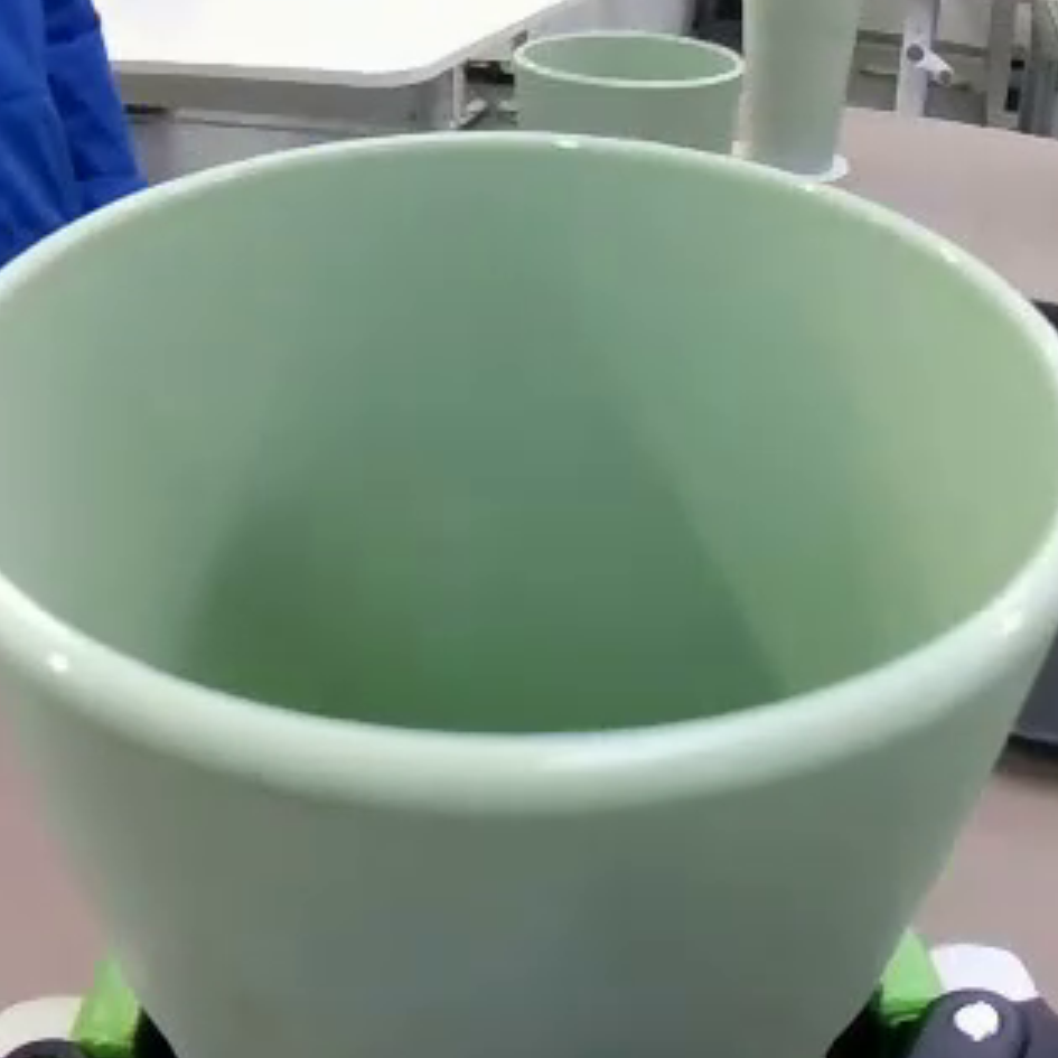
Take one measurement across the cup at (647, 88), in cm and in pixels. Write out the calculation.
Real span ≈ 8.0 cm
Edges: (516, 72), (736, 99)
Span in pixels = √((736 - 516)² + (99 - 72)²) = 222 px
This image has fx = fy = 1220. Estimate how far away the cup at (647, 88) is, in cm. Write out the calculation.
Distance = focal length × real span / span in pixels = 1220 × 8.0 / 222 = 44.0 cm
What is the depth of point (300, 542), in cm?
11.8
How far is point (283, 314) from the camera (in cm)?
10.7
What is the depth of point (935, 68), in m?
2.009
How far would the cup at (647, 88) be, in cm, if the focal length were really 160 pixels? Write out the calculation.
Distance = focal length × real span / span in pixels = 160 × 8.0 / 222 = 5.8 cm
